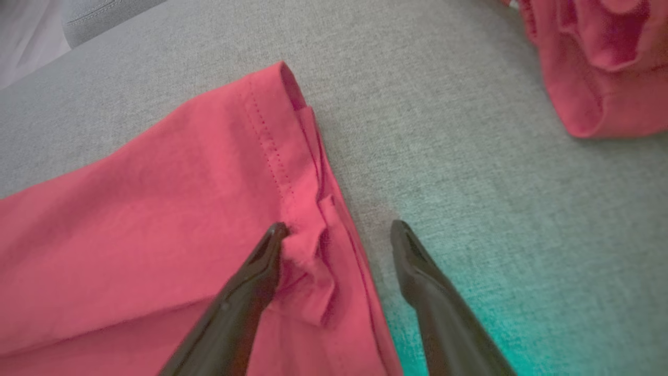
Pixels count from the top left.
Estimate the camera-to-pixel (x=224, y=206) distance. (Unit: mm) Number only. 108
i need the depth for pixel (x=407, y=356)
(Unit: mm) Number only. 84
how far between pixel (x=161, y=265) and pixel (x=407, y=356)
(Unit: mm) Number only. 102
